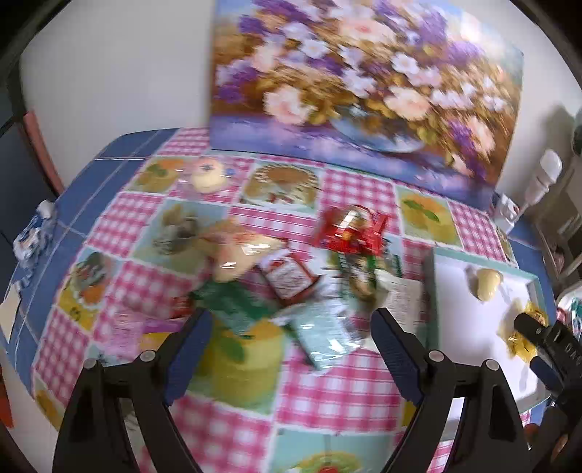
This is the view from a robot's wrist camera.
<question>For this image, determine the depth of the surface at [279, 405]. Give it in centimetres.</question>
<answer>Roughly 17.2 centimetres</answer>
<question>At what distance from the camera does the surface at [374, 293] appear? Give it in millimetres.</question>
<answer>Roughly 222 millimetres</answer>
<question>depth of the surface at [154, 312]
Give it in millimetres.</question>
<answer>Roughly 217 millimetres</answer>
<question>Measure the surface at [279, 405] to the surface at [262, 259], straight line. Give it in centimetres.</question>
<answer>Roughly 15.0 centimetres</answer>
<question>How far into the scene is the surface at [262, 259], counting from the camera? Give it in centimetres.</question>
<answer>Roughly 23.4 centimetres</answer>
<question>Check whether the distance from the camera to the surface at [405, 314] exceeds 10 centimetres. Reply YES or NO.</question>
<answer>YES</answer>
